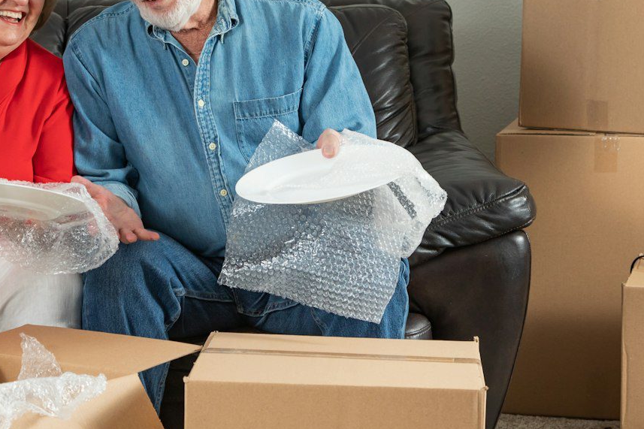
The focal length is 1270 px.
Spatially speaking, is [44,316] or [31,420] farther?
[44,316]

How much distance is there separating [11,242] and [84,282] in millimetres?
170

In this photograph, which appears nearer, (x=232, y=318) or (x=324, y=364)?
(x=324, y=364)

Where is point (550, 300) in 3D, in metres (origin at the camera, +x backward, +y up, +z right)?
(-2.85, -0.19, 0.49)

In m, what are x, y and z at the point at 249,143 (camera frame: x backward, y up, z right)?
(-2.19, 0.12, -0.12)

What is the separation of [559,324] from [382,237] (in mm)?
973

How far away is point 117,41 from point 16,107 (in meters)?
0.21

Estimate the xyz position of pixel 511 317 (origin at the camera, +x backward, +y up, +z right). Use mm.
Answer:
(-2327, -185, 335)

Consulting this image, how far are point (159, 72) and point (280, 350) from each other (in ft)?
2.26

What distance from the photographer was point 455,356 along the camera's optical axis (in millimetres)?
1718

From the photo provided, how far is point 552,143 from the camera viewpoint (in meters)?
2.83

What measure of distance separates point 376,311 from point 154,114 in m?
0.53

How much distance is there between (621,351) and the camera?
8.46ft

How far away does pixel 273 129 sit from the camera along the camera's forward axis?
2044mm

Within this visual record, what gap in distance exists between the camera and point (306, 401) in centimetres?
153

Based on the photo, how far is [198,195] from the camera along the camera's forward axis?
2.18 meters

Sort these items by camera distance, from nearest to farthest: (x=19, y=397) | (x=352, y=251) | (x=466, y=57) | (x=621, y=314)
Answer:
1. (x=19, y=397)
2. (x=352, y=251)
3. (x=621, y=314)
4. (x=466, y=57)

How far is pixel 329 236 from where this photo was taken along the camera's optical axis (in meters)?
2.00

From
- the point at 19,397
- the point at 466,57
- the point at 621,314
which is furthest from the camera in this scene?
the point at 466,57

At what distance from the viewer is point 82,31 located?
2272mm

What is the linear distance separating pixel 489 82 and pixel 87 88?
53.2 inches

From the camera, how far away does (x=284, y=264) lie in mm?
1989

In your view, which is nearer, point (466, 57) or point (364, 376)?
point (364, 376)
